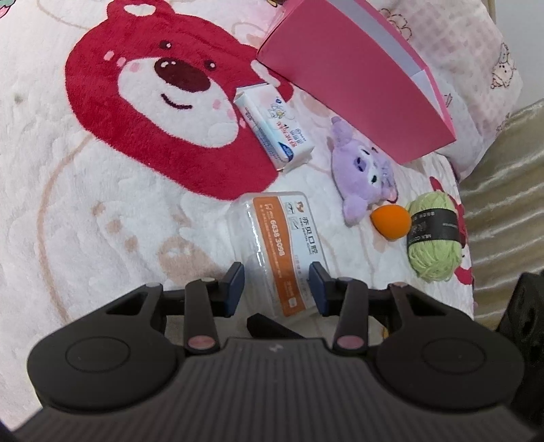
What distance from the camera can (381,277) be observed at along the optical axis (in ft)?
0.827

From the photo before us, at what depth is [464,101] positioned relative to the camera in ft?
1.403

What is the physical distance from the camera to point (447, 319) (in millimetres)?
61

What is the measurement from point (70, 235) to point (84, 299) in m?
0.037

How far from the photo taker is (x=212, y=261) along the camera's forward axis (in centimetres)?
15.8

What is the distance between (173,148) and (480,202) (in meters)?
1.028

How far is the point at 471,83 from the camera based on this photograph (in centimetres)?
39.4

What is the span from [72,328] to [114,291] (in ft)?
0.221

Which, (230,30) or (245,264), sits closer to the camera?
(245,264)

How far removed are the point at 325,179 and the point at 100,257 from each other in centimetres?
21.1

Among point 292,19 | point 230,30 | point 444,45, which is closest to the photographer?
point 292,19

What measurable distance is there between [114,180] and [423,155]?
39.6 cm

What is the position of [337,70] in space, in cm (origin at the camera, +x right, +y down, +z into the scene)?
(7.1, -15.8, 25.0)

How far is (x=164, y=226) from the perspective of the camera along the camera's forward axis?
0.147m

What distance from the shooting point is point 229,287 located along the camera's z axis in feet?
0.365

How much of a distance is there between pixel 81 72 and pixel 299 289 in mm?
235

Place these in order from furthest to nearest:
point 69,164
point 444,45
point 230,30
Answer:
point 444,45 > point 230,30 > point 69,164

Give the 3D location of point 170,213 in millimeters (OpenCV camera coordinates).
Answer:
(-65, 2, 152)

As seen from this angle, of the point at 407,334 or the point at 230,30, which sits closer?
the point at 407,334

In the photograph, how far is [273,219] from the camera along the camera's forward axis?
0.538 feet

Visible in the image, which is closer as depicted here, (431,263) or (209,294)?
(209,294)

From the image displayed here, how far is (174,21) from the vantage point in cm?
20.5

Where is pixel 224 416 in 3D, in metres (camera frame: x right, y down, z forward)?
(-0.010, 0.040, 0.037)
